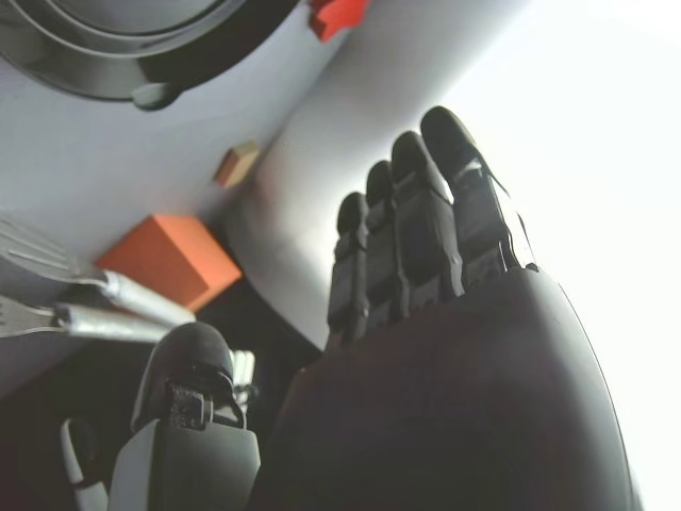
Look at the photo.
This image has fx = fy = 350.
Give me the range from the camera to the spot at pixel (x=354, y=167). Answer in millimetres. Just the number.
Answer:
416
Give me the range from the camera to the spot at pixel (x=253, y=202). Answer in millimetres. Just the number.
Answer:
516
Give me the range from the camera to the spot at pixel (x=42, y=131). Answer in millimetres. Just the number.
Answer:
192
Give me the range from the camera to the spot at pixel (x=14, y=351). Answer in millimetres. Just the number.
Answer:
456
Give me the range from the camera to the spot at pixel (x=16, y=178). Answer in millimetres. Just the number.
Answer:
208
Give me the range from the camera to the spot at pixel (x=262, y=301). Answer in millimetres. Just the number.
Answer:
640
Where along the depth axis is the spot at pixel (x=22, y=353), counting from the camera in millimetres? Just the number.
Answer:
487
